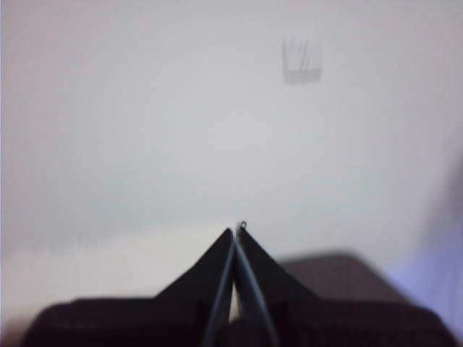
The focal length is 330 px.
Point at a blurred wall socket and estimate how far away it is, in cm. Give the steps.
Pixel: (302, 60)
Edges: (301, 40), (303, 82)
Span in the image = √((303 − 301)² + (82 − 40)²) = 42 px
Actual span ≈ 9.2 cm
Depth = focal length × actual span / span in the image = 330 × 9.2 / 42 = 72.3 cm
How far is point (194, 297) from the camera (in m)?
0.080
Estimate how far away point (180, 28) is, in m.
0.674
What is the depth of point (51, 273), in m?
0.434
